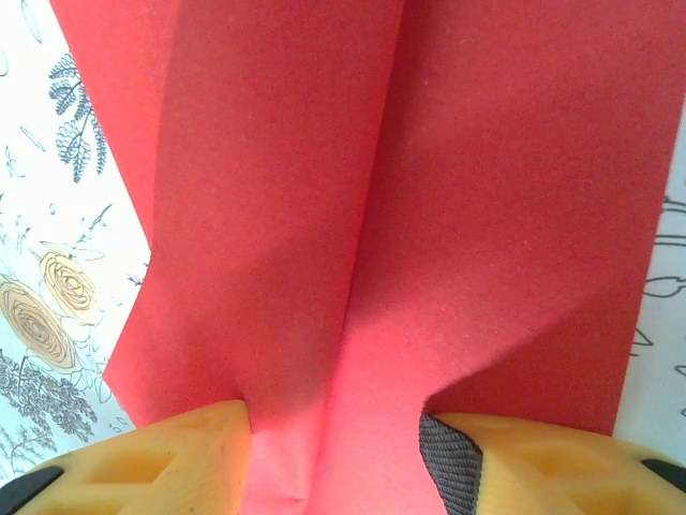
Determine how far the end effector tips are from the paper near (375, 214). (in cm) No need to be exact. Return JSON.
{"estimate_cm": 5}

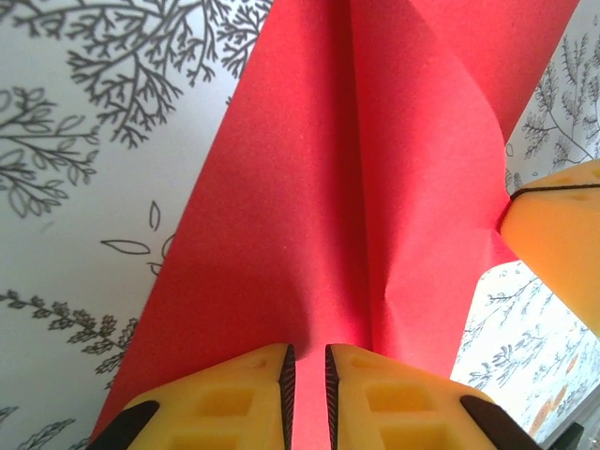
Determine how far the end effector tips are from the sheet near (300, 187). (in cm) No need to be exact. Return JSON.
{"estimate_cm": 5}

